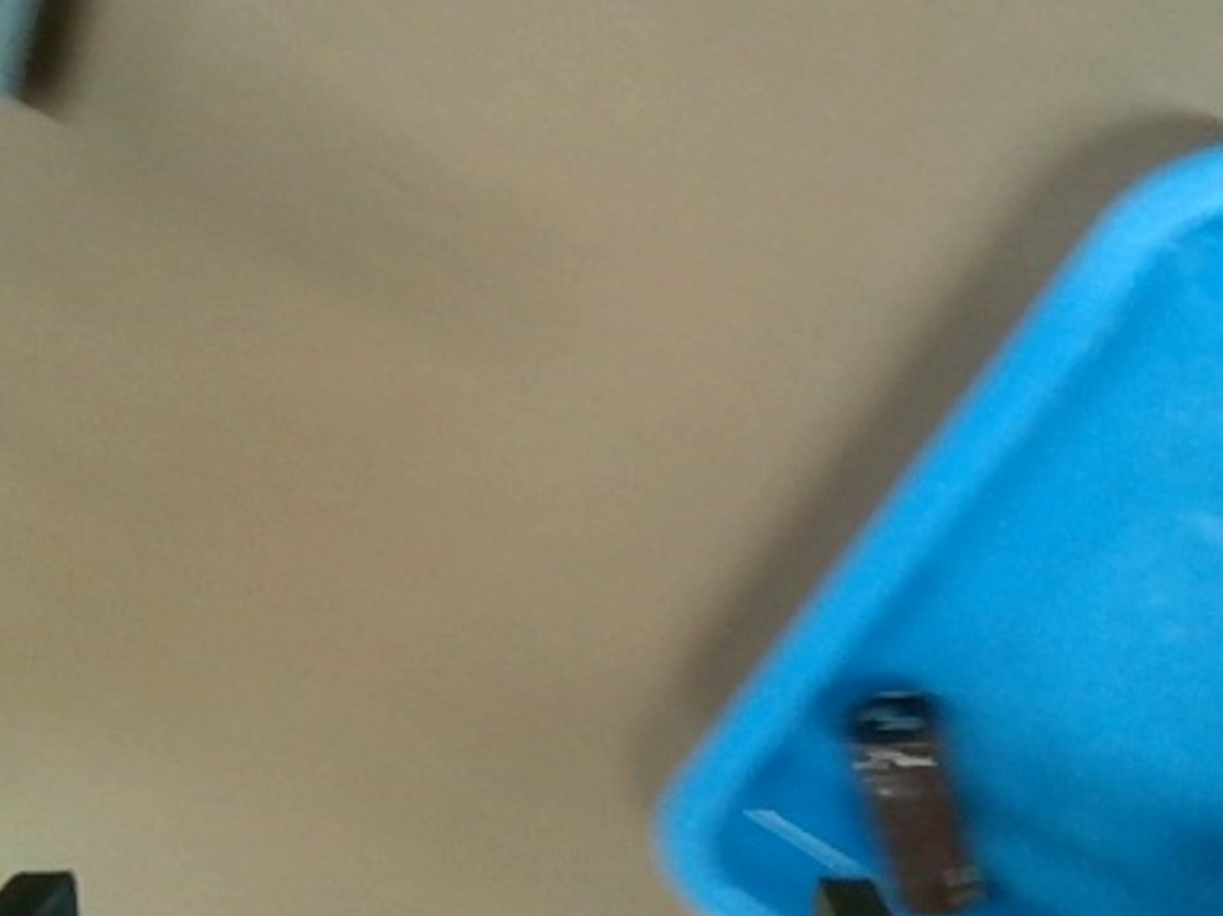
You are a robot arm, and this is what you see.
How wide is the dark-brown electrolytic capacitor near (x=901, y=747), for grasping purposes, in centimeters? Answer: 2.2 cm, roughly.
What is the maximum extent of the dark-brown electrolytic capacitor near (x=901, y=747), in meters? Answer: It's about 0.066 m long.
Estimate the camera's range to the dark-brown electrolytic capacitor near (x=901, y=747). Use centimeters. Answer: Estimated at 34.4 cm.
